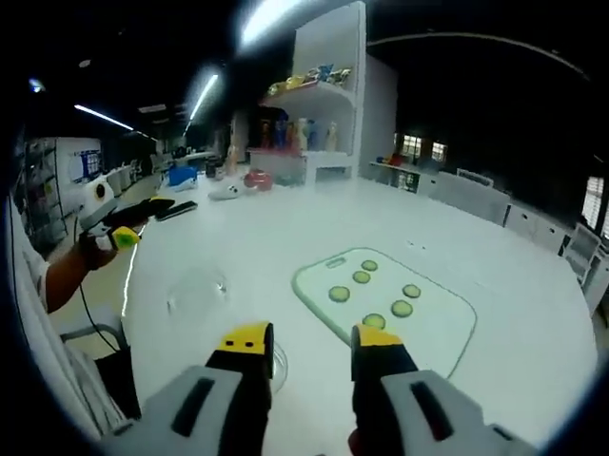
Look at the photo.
Question: How much more depth does pixel (197, 244) have than the faint petri dish near (195, 286)? Reply in plain English.
Answer: Depth difference is 121 mm.

Question: How much more depth does pixel (443, 306) have than pixel (309, 392)? Reply in plain English.
Answer: Depth difference is 102 mm.

Question: How much more depth does pixel (177, 148) have than pixel (236, 158)? Reply in plain English.
Answer: Depth difference is 3570 mm.

Question: How much more depth does pixel (476, 276) have than the cutting board near (438, 328)? Reply in plain English.
Answer: Depth difference is 106 mm.

Question: Please report the distance between the lens and pixel (162, 129). Reply in plain English.
Answer: Around 4179 mm.

Question: How much distance lies between pixel (309, 392) and the faint petri dish near (195, 286), point to point? Reply in plain English.
Answer: 244 mm

